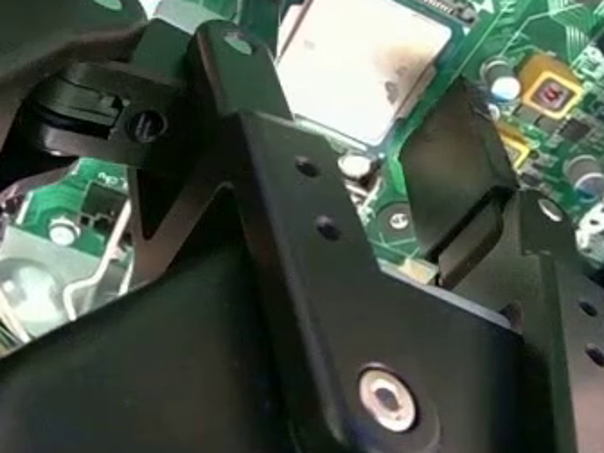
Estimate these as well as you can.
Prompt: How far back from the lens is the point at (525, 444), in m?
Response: The point at (525, 444) is at a depth of 0.081 meters.

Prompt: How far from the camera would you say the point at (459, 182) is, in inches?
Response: The range from the camera to the point at (459, 182) is 5.4 inches.

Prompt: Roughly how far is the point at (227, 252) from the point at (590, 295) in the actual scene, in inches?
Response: From the point at (227, 252) to the point at (590, 295) it is 2.1 inches.

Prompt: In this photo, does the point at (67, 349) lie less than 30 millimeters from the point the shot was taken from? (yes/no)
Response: no

